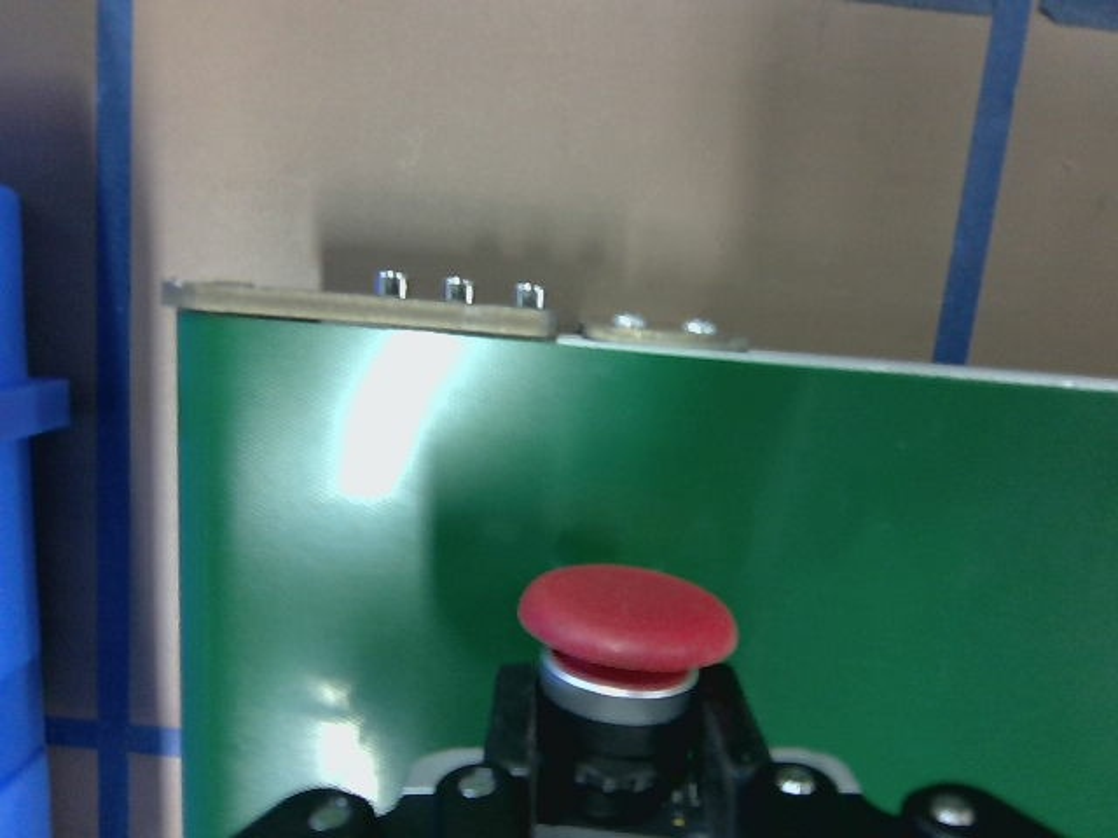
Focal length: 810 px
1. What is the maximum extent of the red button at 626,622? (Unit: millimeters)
I make the red button at 626,622 about 41 mm.
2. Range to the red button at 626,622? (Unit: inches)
I'd estimate 5.8 in.
